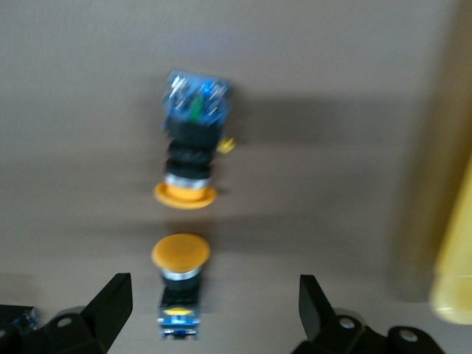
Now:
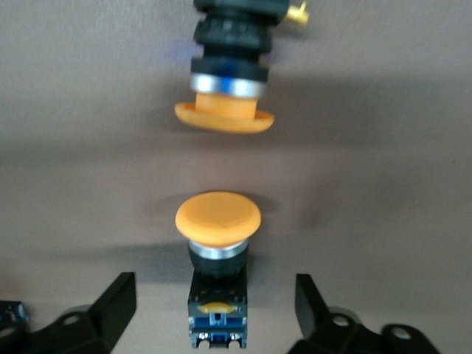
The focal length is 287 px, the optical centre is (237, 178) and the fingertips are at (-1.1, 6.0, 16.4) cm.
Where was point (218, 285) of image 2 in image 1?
[179, 296]
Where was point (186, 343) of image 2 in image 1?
[157, 337]
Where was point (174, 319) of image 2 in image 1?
[149, 320]
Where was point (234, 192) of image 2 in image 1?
[192, 232]
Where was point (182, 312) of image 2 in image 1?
[155, 315]
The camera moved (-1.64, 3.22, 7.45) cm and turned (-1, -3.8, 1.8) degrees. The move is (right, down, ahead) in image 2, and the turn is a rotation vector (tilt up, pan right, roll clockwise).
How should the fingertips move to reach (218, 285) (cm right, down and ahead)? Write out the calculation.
In image 1: (179, 296)
Lens distortion: small
With the camera's turn undone = (179, 296) rotated by (1, 3.8, -1.8) degrees = (202, 290)
Parallax in x = 202 - 218 = -16 px
Pixels from centre = 202 - 237 = -35 px
Depth = (focal length * move right - pixels from centre * move ahead) / parallax = (287 * (-1.64) - (-35) * 7.45) / (-16) = (-470.68 - (-260.75)) / (-16) = -209.93 / (-16) = 13.1 cm
Right of the camera = (x - centre x) * depth / focal length = (218 - 237) * 13.1 / 287 = -0.9 cm
Down from the camera = (y - centre y) * depth / focal length = (285 - 178) * 13.1 / 287 = 4.9 cm
Offset = (right, down, depth) - fingertips = (-0.9, 4.9, 13.1) - (-1.1, 6.0, 16.4) = (0.2, -1.1, -3.3) cm
Between the fingers? maybe
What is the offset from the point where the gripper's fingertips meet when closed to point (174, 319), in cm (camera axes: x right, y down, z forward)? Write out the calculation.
In image 1: (149, 320)
Lens distortion: small
With the camera's turn undone = (149, 320) rotated by (1, 3.8, -1.8) degrees = (174, 314)
Parallax in y = 314 - 319 = -5 px, too small to triangulate
Depth by eye: about 18.4 cm
Right of the camera: about -4.1 cm
Down from the camera: about 9.2 cm
Offset = (right, down, depth) - fingertips = (-4.1, 9.2, 18.4) - (-1.1, 6.0, 16.4) = (-3.0, 3.2, 2.0) cm
Between the fingers? no
